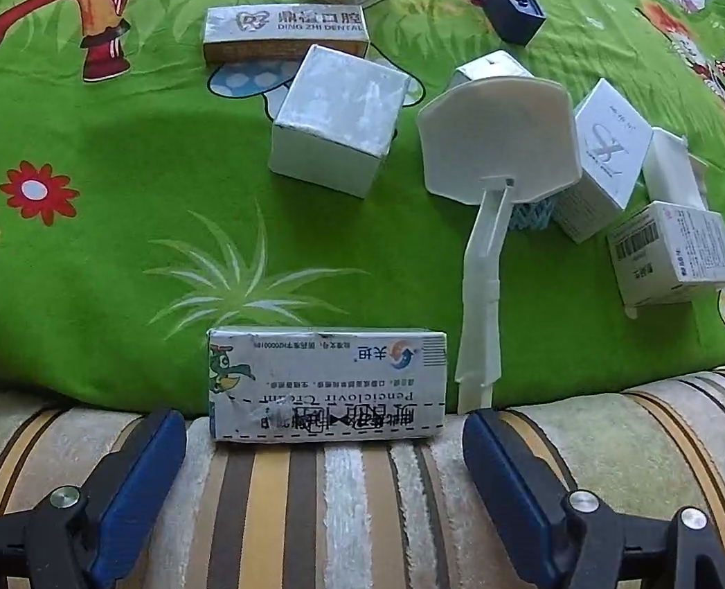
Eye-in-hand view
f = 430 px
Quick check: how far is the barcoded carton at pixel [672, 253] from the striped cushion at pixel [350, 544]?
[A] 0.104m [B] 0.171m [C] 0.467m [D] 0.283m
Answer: B
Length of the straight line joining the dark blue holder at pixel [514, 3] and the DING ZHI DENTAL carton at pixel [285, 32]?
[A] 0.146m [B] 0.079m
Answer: A
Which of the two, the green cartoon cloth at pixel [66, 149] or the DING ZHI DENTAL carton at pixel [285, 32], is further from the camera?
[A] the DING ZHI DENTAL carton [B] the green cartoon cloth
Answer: A
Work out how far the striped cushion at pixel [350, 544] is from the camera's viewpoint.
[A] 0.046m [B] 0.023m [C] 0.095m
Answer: C
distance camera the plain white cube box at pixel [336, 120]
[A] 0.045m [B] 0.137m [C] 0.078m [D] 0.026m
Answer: B
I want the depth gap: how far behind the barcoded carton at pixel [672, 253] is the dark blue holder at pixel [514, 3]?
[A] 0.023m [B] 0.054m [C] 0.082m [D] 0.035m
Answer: B
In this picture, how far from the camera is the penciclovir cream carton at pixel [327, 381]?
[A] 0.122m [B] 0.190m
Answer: A
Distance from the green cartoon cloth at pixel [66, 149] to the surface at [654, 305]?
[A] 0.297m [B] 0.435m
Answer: A
